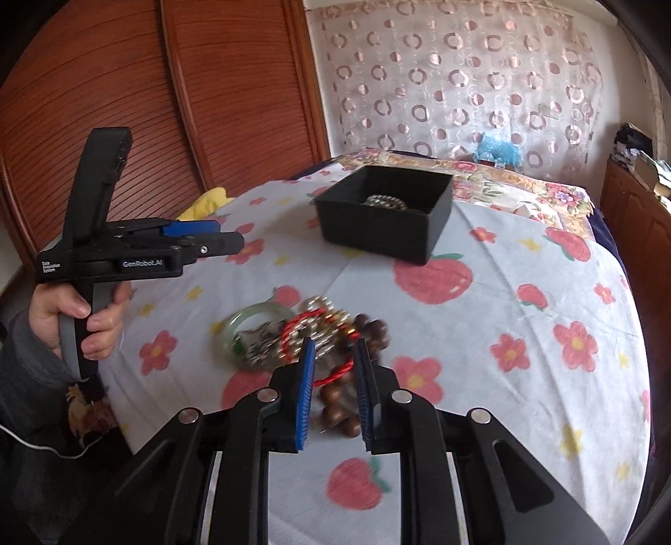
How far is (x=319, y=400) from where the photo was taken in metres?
0.163

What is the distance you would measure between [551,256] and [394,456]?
27.6 centimetres

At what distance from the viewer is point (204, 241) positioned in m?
0.172

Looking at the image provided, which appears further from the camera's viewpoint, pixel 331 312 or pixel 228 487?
pixel 331 312

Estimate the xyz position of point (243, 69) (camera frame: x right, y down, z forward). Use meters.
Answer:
(-0.385, -0.901, 0.760)

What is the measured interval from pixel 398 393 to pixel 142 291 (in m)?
0.371

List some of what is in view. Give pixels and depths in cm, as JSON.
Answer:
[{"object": "flowered bedspread", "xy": [524, 319], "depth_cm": 17.6}]

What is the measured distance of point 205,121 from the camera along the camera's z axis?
0.740 m

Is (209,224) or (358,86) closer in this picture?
(209,224)

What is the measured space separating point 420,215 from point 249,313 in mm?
180

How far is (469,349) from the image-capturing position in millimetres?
170

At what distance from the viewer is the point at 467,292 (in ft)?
0.695

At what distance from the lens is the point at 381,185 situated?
0.344 metres

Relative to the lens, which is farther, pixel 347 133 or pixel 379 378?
pixel 347 133

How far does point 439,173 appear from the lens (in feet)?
0.937

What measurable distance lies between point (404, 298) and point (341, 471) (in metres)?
0.149

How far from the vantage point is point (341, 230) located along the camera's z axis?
27.8 centimetres

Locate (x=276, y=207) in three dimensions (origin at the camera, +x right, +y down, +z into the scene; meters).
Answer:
(-0.097, -0.127, 0.413)
